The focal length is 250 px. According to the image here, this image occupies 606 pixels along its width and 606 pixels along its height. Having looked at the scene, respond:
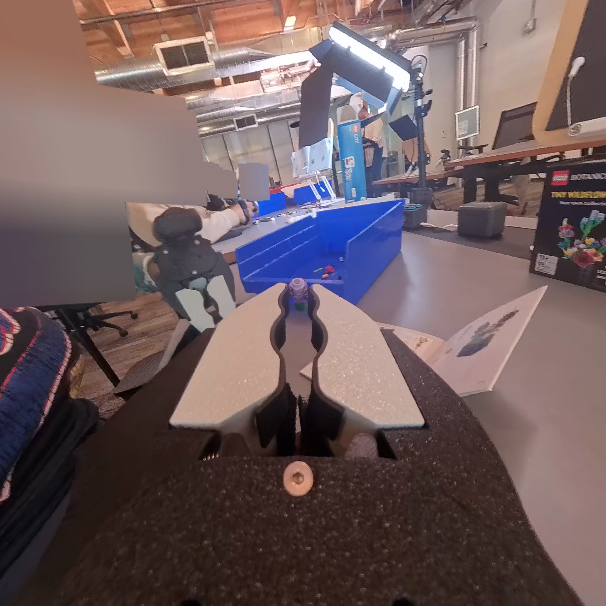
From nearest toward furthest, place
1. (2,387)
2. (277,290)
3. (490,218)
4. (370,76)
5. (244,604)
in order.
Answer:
(244,604) → (277,290) → (2,387) → (490,218) → (370,76)

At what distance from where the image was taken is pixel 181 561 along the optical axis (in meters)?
0.04

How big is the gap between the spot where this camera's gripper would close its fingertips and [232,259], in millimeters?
673

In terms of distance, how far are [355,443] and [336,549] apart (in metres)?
0.02

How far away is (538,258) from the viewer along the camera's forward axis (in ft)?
1.10

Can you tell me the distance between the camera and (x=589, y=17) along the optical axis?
0.32 m

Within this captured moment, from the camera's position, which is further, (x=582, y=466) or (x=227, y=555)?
(x=582, y=466)

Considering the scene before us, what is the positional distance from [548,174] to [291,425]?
0.40 metres

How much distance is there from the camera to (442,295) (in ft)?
1.14

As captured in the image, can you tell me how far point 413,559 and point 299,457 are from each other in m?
0.02

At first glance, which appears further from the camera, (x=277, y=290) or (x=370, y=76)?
(x=370, y=76)

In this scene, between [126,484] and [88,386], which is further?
[88,386]

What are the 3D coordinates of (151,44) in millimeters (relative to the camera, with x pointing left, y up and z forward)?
(2207, 3780, 3716)

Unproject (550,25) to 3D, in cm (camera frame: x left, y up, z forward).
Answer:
(-328.3, 367.6, 337.1)

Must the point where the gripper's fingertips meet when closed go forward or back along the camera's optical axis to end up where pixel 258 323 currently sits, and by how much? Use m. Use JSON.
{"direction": "back", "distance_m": 0.047}

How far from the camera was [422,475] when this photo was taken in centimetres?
5.1

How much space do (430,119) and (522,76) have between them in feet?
4.66

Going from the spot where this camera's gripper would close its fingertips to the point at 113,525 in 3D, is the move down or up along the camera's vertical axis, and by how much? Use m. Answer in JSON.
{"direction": "down", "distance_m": 0.046}

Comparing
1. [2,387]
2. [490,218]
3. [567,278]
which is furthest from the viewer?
[490,218]

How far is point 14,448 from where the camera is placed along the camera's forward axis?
183mm

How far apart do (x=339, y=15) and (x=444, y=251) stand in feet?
18.48

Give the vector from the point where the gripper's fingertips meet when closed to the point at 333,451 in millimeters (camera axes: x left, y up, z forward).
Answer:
(-24, -118, 44)

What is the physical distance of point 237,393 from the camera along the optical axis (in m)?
0.07

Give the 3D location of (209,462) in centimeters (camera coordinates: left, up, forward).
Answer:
(1.9, -3.3, 5.2)

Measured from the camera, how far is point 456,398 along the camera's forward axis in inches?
2.78

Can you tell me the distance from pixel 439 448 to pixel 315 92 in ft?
5.04

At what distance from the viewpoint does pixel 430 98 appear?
15.819ft
